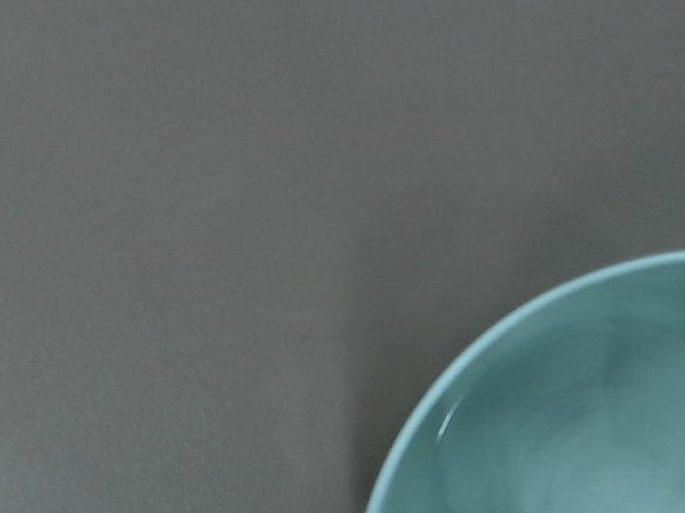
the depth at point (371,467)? Around 15.4cm.
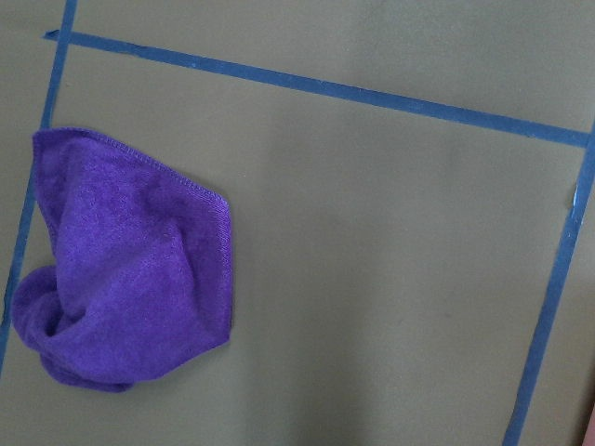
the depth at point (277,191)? Around 32.3cm.
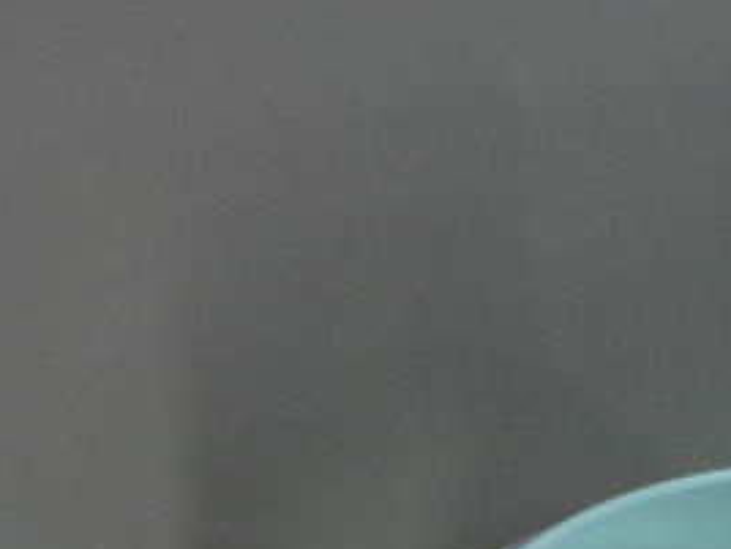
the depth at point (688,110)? Around 22.2cm.
